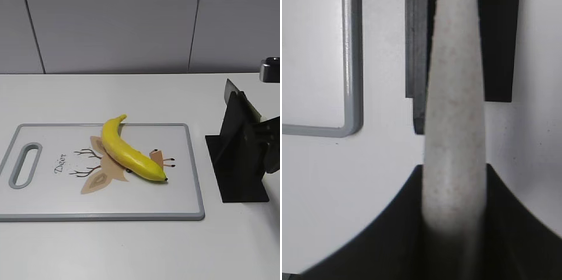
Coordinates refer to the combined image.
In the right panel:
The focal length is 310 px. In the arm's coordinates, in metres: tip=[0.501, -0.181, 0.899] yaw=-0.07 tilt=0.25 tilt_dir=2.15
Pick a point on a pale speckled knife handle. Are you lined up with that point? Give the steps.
Pale speckled knife handle: pixel (455, 111)
Going straight down, the gripper lands at: (454, 189)
Error right in the image ≈ 0.004 m
Error up in the image ≈ 0.038 m
Image right, in the arm's axes = (cos(yaw), sin(yaw)) = (cos(-0.07), sin(-0.07)) = (0.998, -0.070)
Image up, in the arm's axes = (-sin(yaw), cos(yaw)) = (0.070, 0.998)
Move = error right * image right + error up * image up = 0.004 * (0.998, -0.070) + 0.038 * (0.070, 0.998) = (0.007, 0.038) m
New position = tip + move = (0.501, -0.181) + (0.007, 0.038) = (0.508, -0.143) m
Length of the move = sqrt(0.007^2 + 0.038^2) = 0.039 m
Lined up (within 0.02 m)? 0.039 >= 0.02, so no
